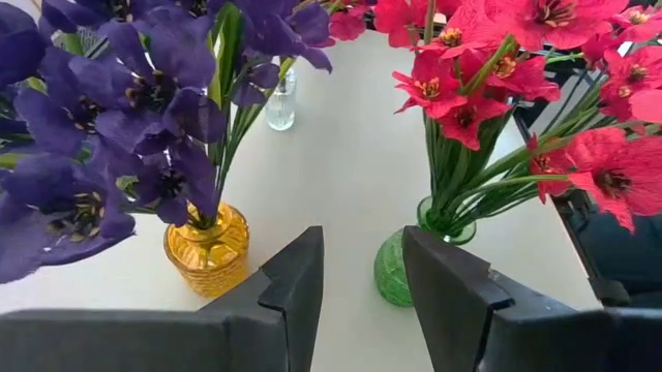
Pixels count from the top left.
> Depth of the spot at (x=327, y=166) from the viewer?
The camera is 47.5 centimetres from the spot at (x=327, y=166).
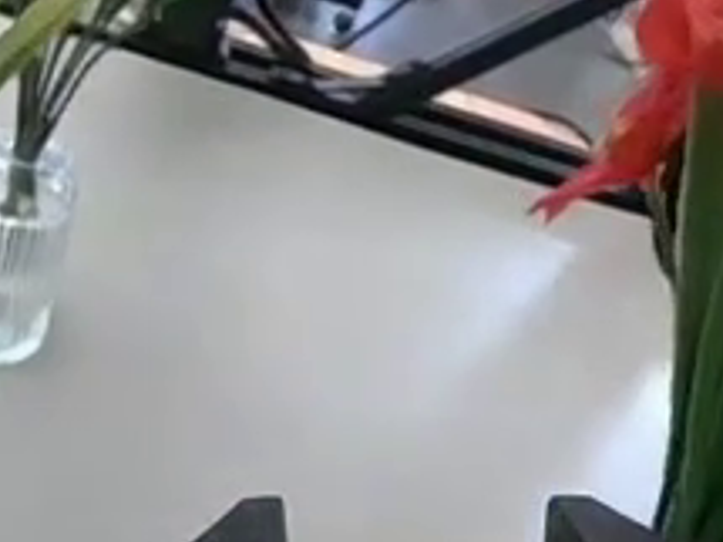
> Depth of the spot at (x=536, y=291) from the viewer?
The camera is 68.1 centimetres from the spot at (x=536, y=291).
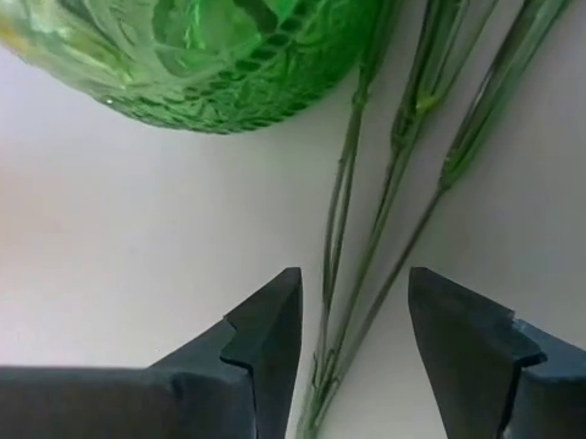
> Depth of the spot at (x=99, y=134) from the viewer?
The camera is 14.4 centimetres from the spot at (x=99, y=134).
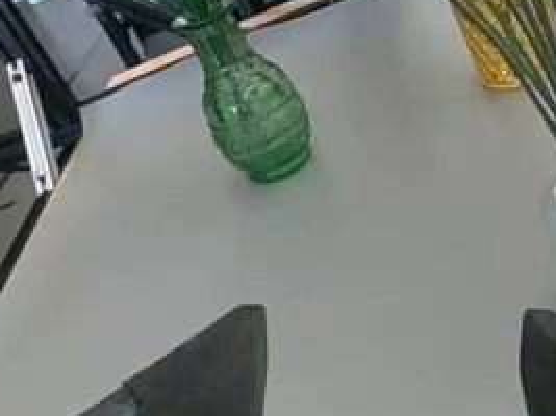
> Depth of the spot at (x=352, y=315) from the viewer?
The camera is 37.0 centimetres from the spot at (x=352, y=315).
